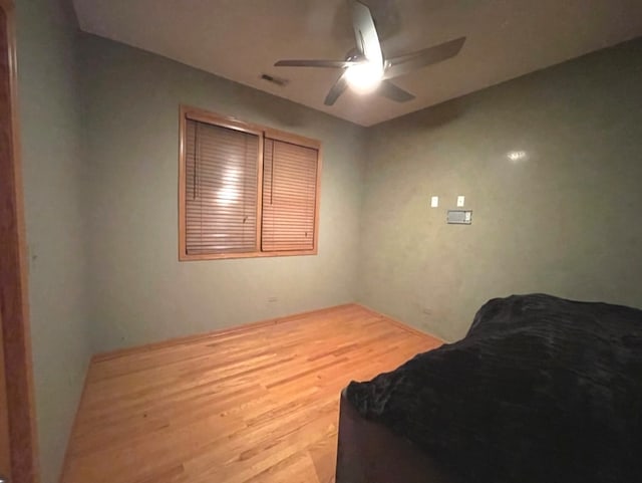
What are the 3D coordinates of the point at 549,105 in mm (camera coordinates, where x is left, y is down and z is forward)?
(-1919, -1139, 2123)

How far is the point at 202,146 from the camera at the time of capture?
2.53 meters

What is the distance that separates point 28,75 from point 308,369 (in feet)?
7.76

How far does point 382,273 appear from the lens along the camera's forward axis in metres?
3.56

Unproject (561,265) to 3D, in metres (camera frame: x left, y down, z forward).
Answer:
(-1.99, 0.20, 2.10)

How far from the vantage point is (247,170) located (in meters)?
2.81

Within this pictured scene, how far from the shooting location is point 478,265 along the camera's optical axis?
2.59 meters

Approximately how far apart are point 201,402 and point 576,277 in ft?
9.84

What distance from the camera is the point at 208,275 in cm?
265

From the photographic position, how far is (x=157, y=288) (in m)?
2.39

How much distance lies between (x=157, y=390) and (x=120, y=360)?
60 centimetres

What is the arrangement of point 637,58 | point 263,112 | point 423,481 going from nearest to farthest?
point 423,481 < point 637,58 < point 263,112

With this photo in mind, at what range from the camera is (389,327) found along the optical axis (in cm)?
317

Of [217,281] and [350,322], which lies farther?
[350,322]

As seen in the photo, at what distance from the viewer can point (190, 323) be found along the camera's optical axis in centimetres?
257

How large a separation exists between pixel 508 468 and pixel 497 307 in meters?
1.35

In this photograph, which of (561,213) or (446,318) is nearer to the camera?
(561,213)

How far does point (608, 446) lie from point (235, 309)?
2789 mm

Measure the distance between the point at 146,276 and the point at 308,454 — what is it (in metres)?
1.99

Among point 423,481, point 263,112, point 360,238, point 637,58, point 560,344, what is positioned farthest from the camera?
point 360,238

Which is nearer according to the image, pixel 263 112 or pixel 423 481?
pixel 423 481

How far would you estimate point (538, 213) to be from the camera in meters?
2.21

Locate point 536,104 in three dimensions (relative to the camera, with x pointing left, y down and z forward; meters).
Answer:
(-1.86, -1.18, 2.19)
